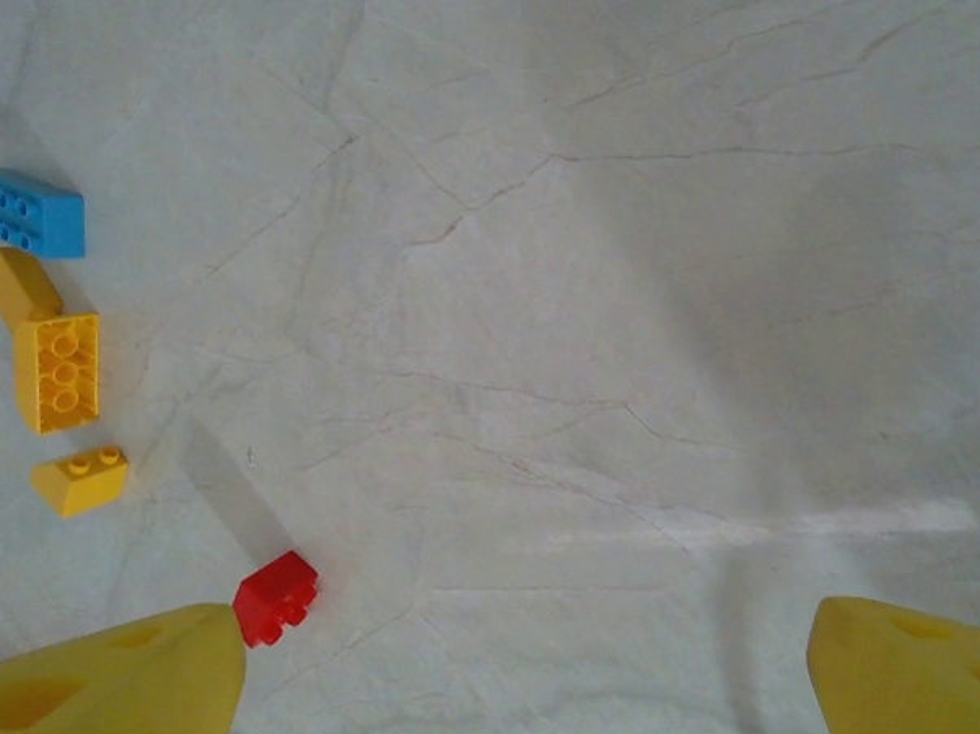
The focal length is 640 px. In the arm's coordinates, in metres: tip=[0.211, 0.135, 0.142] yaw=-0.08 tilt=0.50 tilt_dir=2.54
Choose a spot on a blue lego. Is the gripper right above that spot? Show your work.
Blue lego: pixel (41, 215)
Spot straight below the gripper: (693, 417)
Gap right in the picture ≈ -0.305 m
Gap up in the picture ≈ 0.076 m
Picture right, in the arm's axes = (cos(yaw), sin(yaw)) = (cos(-0.08), sin(-0.08)) = (0.997, -0.080)
Picture up, in the arm's axes = (-sin(yaw), cos(yaw)) = (0.080, 0.997)
Move = gap right × picture right + gap up × picture up = -0.305 × (0.997, -0.080) + 0.076 × (0.080, 0.997) = (-0.298, 0.100) m
Goal = tip + move = (0.211, 0.135) + (-0.298, 0.100) = (-0.087, 0.235) m
Length of the move = √((-0.298)² + 0.100²) = 0.314 m
Lined up (within 0.02 m)? 0.314 ≥ 0.02, so no
